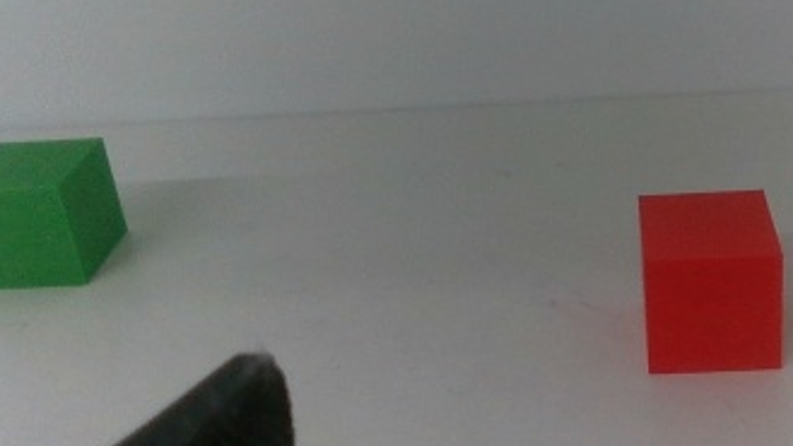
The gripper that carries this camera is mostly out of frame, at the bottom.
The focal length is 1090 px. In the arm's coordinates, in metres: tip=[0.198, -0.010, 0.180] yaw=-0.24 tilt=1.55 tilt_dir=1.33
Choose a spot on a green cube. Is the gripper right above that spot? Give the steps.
Green cube: at (32, 201)
Spot straight below the gripper: below the picture
Offset right in the picture ≈ -0.249 m
Offset up in the picture ≈ 0.335 m
Picture right, in the arm's axes = (cos(yaw), sin(yaw)) = (cos(-0.24), sin(-0.24)) = (0.971, -0.238)
Picture up, in the arm's axes = (-sin(yaw), cos(yaw)) = (0.238, 0.971)
Move = offset right * picture right + offset up * picture up = -0.249 * (0.971, -0.238) + 0.335 * (0.238, 0.971) = (-0.162, 0.385) m
New position = tip + move = (0.198, -0.010) + (-0.162, 0.385) = (0.036, 0.375) m
Distance to move = sqrt((-0.162)^2 + 0.385^2) = 0.418 m
Lined up (within 0.02 m)? 0.418 >= 0.02, so no
